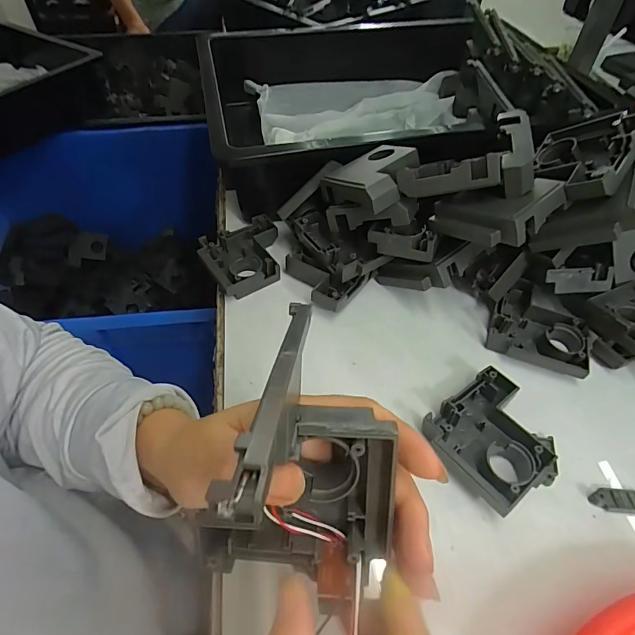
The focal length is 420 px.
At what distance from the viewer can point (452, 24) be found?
61.0 cm

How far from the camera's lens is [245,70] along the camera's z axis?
58.5cm

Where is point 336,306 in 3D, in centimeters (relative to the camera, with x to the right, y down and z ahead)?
(1.7, -0.9, 36.3)

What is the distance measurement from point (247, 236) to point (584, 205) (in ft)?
0.998

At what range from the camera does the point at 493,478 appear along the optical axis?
27.7cm

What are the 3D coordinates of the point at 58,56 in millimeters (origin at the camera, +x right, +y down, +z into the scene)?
(-512, -514, 827)

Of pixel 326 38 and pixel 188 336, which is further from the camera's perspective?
pixel 326 38

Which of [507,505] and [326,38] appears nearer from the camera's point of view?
[507,505]

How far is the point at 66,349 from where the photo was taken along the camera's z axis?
312mm

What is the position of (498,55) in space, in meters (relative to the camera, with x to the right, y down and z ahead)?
(0.227, -0.327, 0.523)

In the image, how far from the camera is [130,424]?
0.233m

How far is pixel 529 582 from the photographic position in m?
0.255

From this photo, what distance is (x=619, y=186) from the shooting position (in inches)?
11.93

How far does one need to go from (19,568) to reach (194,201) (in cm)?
79.0

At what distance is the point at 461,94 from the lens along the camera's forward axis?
606 mm

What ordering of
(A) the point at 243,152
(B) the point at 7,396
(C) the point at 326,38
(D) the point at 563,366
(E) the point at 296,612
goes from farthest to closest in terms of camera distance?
(C) the point at 326,38 > (A) the point at 243,152 > (D) the point at 563,366 > (B) the point at 7,396 > (E) the point at 296,612

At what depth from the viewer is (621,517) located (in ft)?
0.907

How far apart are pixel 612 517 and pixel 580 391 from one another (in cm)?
9.6

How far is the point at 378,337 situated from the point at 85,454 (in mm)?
235

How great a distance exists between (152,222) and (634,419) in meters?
0.902

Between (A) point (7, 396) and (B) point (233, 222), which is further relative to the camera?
(B) point (233, 222)

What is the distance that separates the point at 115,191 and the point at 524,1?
1.097m

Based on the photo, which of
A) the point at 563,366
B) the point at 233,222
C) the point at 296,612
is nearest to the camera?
the point at 296,612
